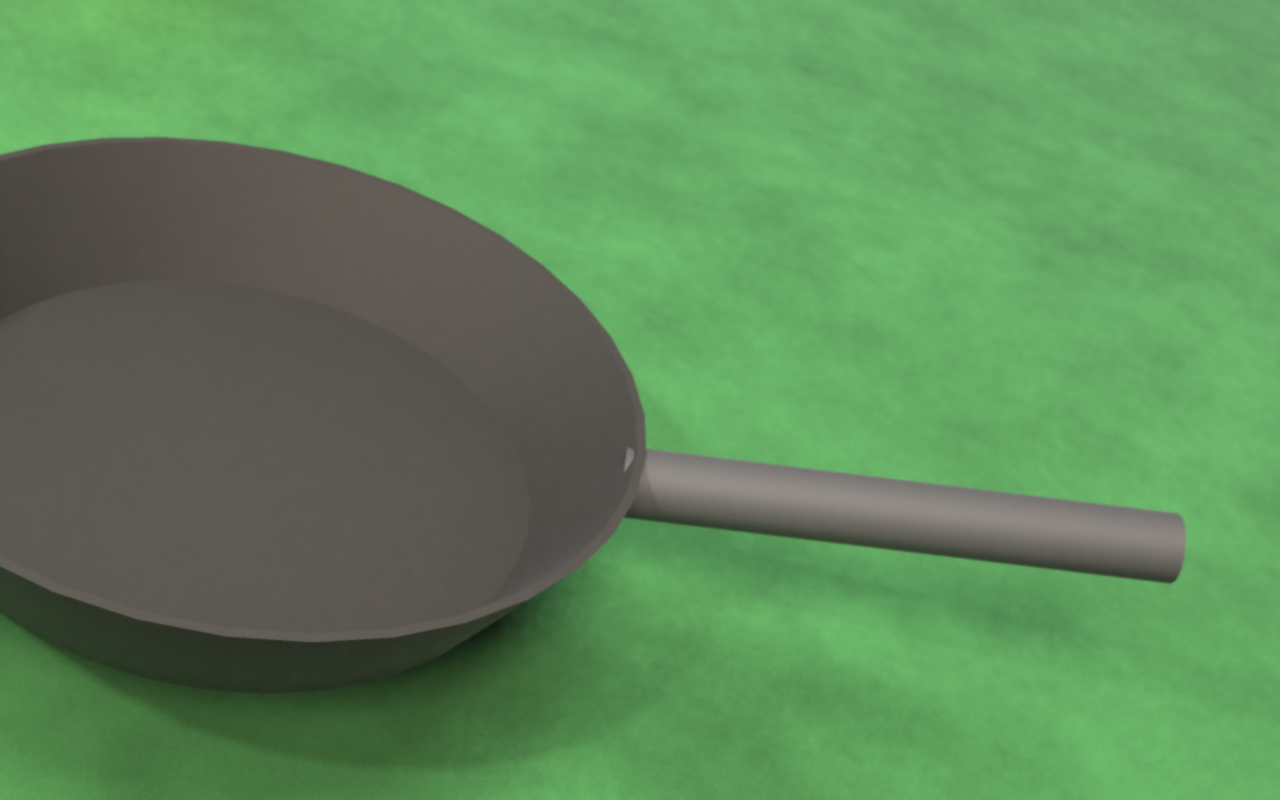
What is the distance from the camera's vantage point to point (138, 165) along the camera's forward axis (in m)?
0.577

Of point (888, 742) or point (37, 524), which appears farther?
point (888, 742)

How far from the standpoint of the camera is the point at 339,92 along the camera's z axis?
742 mm

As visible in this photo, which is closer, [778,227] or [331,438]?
[331,438]

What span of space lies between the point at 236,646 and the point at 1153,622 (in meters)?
0.339

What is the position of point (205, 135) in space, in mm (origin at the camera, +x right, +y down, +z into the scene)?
(-174, -106, 680)

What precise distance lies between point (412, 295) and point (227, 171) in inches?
3.03

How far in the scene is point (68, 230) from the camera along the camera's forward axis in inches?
22.21

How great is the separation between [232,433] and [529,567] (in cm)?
10.6

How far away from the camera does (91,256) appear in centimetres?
57.1

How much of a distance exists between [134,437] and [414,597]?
10.2 cm

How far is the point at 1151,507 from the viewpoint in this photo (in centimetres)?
66.6

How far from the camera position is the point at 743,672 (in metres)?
0.521

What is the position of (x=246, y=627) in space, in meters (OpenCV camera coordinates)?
(-0.109, 0.063, 0.470)

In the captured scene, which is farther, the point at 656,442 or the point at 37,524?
the point at 656,442

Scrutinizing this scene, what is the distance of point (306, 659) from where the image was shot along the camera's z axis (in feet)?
1.415

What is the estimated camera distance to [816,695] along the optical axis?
52.3 cm
